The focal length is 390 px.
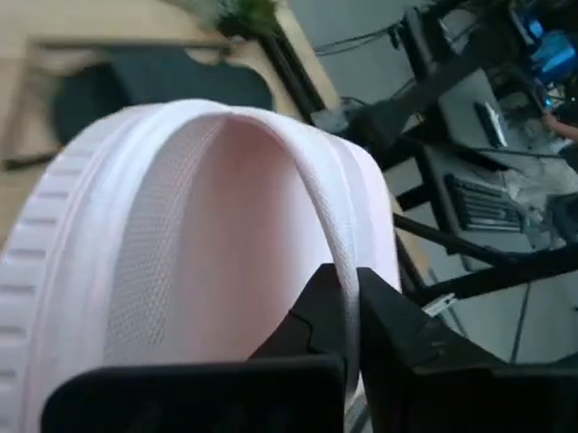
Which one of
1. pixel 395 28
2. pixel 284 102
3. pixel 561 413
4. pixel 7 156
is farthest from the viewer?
pixel 395 28

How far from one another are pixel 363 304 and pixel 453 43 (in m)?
1.221

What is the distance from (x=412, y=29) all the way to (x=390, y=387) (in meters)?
1.294

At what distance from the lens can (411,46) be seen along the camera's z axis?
3.862 feet

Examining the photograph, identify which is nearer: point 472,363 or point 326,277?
point 472,363

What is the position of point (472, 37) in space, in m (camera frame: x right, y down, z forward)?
(0.316, -0.308, 0.647)

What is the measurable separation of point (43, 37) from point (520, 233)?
144.9cm

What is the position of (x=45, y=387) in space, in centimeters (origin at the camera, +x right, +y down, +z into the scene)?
(-4.8, 3.4, 8.0)

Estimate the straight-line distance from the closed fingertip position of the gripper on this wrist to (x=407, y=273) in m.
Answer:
0.778

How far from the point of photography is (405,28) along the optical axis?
3.904ft

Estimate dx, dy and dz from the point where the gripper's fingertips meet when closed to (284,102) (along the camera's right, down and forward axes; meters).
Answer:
(-0.025, -0.243, 0.662)

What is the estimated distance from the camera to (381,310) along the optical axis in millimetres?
77

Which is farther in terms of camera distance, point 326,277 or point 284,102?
point 284,102

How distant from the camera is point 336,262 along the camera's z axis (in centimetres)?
9.4

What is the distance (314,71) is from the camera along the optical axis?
0.908 metres

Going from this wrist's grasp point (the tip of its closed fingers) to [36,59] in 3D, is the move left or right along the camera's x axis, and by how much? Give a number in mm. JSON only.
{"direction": "left", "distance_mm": 315}

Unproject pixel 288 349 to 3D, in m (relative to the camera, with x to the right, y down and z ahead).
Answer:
(0.000, 0.021, 0.063)

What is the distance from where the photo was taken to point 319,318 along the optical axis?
74 mm

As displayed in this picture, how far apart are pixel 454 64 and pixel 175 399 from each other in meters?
0.757

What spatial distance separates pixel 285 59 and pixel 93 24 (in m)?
0.382

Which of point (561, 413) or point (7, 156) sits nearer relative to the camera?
point (561, 413)

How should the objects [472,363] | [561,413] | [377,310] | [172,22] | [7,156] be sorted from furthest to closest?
[172,22] > [7,156] > [377,310] > [472,363] > [561,413]

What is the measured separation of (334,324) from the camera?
0.234 ft

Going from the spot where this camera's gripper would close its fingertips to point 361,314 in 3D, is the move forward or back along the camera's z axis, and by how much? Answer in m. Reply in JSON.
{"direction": "back", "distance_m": 0.022}

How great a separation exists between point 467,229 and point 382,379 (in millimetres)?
1062

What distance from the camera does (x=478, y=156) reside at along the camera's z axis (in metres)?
1.235

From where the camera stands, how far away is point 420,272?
882 mm
